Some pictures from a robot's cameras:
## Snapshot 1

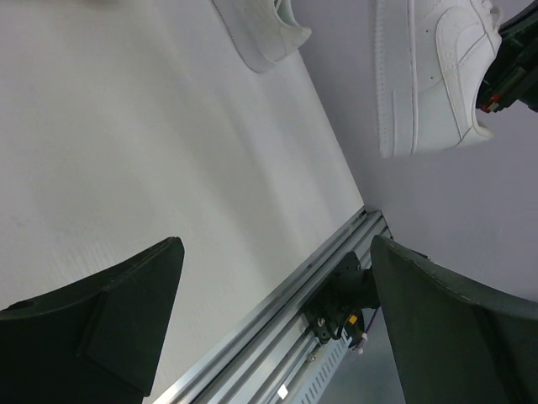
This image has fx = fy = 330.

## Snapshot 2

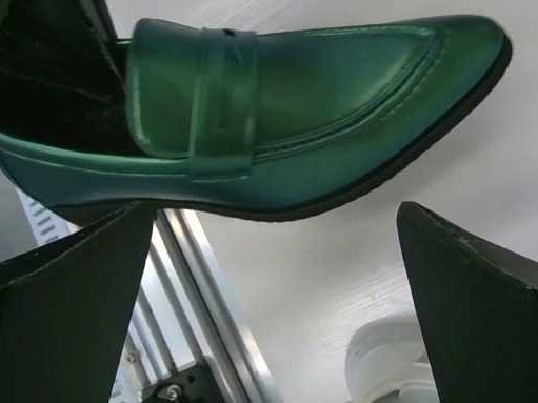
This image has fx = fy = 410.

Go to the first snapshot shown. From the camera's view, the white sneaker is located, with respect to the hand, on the right.
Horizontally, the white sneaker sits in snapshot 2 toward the right.
